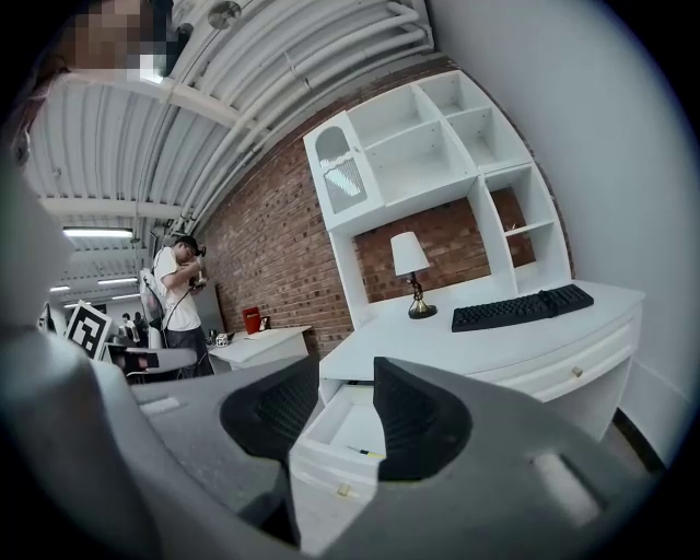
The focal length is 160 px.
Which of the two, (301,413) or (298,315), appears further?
(298,315)

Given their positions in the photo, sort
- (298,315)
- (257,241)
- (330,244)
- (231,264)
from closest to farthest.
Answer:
1. (330,244)
2. (298,315)
3. (257,241)
4. (231,264)

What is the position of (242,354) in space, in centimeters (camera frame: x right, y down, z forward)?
(-60.7, 45.1, 82.8)

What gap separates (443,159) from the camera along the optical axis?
71.2 cm

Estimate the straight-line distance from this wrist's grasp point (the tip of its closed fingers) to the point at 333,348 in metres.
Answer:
1.227

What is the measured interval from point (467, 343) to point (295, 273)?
1233 millimetres

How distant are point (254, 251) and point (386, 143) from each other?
1.504 meters

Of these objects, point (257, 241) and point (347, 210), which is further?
point (257, 241)

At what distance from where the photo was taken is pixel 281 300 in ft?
4.692

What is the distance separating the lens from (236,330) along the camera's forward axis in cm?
189.1

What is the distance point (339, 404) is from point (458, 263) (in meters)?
0.888

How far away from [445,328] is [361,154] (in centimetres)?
81.8

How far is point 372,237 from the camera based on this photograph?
1019mm

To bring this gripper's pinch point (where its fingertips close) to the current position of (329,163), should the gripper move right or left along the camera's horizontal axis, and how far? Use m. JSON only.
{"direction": "left", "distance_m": 0.075}

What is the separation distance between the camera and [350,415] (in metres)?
0.462

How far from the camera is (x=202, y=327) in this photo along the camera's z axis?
5.466 ft

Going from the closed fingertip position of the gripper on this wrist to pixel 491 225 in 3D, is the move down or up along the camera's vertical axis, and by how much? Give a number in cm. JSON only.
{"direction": "up", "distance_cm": 27.0}

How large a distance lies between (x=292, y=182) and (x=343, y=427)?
1624 mm

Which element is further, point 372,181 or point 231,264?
point 231,264

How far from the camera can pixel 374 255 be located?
3.361 ft

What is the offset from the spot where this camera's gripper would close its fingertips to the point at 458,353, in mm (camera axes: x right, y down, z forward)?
(273, 125, 218)

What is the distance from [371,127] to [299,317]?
148.5cm

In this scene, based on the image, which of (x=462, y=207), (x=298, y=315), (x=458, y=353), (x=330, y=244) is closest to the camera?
(x=458, y=353)

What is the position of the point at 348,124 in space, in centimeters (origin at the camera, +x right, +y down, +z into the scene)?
(1.4, -81.3, 68.5)

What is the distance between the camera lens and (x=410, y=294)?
3.088ft

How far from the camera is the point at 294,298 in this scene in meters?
1.357

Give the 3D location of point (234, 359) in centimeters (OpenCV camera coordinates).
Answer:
(-61.7, 45.1, 76.4)
